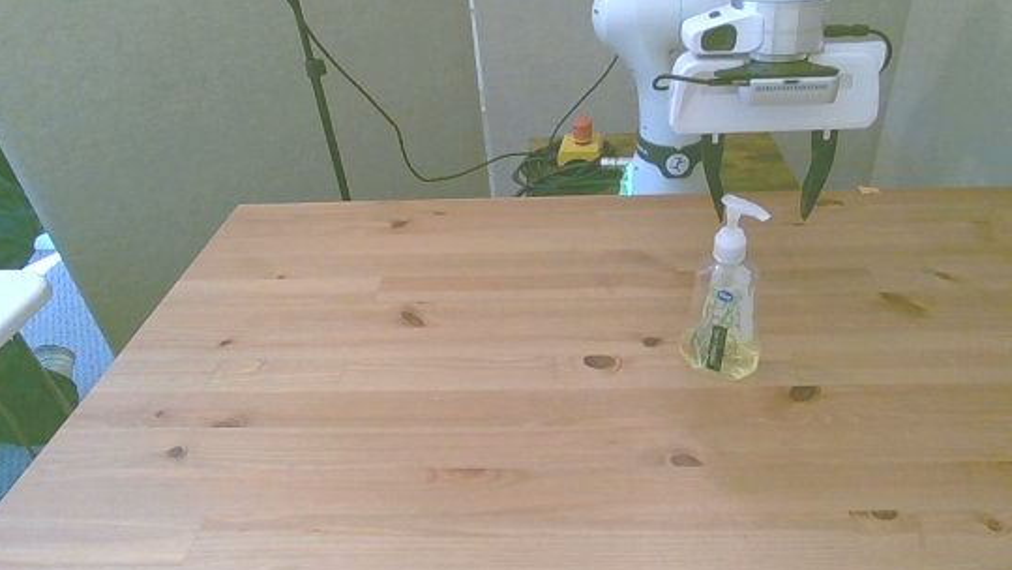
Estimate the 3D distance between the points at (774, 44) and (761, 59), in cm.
2.5
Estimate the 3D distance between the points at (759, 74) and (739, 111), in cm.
3.9
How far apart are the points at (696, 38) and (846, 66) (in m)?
0.14
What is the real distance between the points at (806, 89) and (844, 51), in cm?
4.5
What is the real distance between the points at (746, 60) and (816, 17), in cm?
6.9
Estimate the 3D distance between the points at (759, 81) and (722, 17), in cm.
6.9
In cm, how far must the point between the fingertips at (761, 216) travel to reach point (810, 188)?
5.7
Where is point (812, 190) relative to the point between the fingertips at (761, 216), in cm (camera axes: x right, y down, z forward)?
4.4, -2.5, -2.7
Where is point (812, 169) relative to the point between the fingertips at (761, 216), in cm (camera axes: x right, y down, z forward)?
4.0, -4.5, -3.7
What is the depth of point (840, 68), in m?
0.68
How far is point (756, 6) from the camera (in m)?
0.64
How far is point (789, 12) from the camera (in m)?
0.63
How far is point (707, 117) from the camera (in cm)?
70.1
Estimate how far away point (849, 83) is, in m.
0.68
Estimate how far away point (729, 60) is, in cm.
66.7
